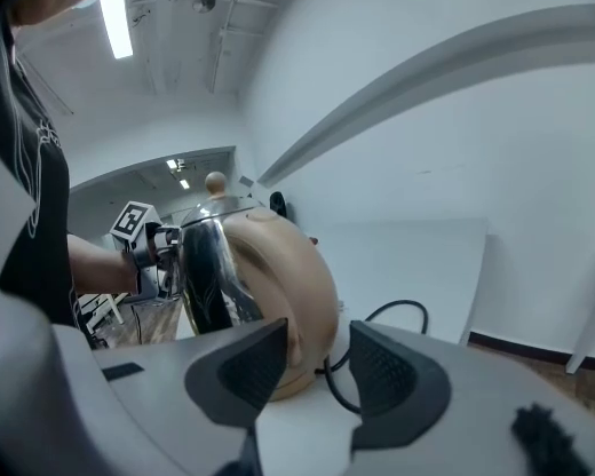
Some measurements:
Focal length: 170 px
I'm trying to figure out if the spot at pixel column 398, row 144 or the spot at pixel column 398, row 244 is closer to the camera. Which?
Answer: the spot at pixel column 398, row 244
What's the range from the camera to the spot at pixel column 459, row 152?
Answer: roughly 507 millimeters
From the spot at pixel column 398, row 244, how far is the spot at pixel column 459, row 152?
Answer: roughly 526 millimeters
